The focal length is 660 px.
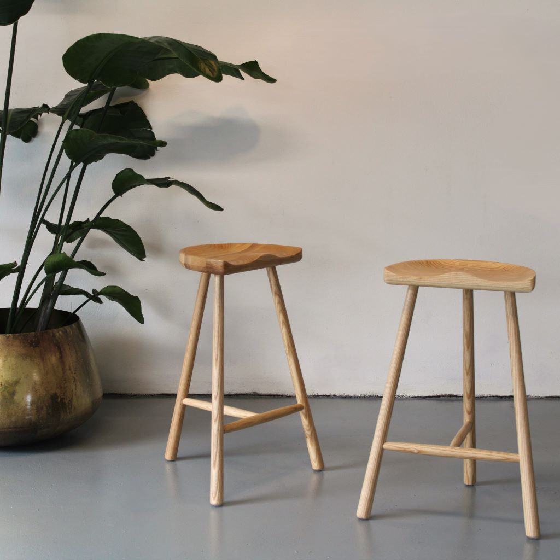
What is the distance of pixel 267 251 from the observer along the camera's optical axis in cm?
202

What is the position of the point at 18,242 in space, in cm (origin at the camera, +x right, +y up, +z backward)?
(-103, 15, -261)

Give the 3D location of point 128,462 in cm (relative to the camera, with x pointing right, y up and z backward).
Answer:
(-47, -57, -207)

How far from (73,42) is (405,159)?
1.34 meters

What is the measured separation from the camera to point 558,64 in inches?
96.5

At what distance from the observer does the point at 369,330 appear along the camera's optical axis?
2641 millimetres

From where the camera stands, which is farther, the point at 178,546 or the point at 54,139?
the point at 54,139

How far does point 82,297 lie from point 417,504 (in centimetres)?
155

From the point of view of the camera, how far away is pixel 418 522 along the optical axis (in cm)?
172

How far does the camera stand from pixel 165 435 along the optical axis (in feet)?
7.52

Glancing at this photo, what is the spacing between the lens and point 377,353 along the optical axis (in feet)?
8.70

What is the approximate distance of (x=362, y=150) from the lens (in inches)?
99.4

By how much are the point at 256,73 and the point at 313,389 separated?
126 cm

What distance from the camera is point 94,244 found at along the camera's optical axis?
2602mm

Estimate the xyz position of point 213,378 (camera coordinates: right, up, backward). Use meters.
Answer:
(-0.18, -0.27, -1.83)

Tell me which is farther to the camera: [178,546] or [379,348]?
[379,348]

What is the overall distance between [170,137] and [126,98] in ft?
0.72

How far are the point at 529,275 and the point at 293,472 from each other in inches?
36.0

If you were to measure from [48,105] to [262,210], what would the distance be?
35.9 inches

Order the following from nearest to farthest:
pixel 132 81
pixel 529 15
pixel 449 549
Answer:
pixel 449 549 < pixel 132 81 < pixel 529 15

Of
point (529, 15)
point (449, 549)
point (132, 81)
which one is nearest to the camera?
point (449, 549)

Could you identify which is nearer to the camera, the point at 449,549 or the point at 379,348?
the point at 449,549

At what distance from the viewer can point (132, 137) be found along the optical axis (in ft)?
8.00
